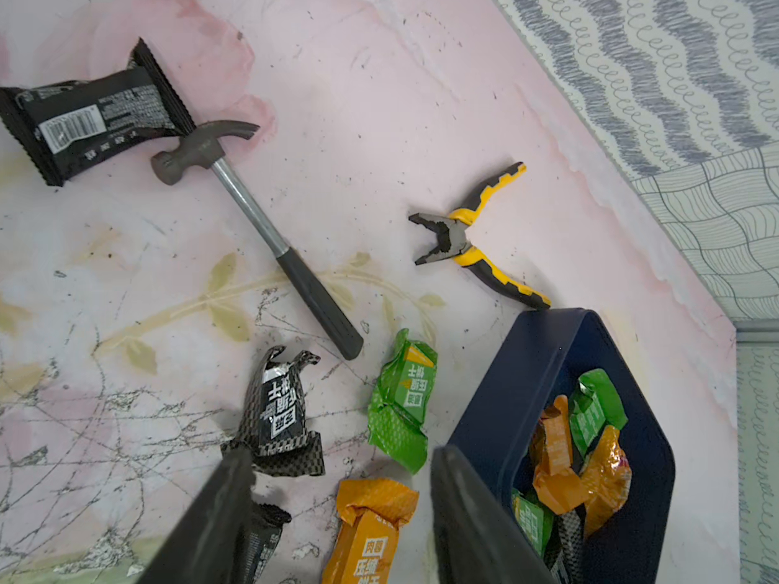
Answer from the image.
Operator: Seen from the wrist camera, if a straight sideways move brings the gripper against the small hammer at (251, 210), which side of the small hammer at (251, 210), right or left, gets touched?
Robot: right
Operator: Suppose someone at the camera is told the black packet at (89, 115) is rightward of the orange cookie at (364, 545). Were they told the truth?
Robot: no
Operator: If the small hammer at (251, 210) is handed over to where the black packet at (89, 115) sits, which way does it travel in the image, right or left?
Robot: left
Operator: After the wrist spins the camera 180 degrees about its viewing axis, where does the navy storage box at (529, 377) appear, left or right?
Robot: left
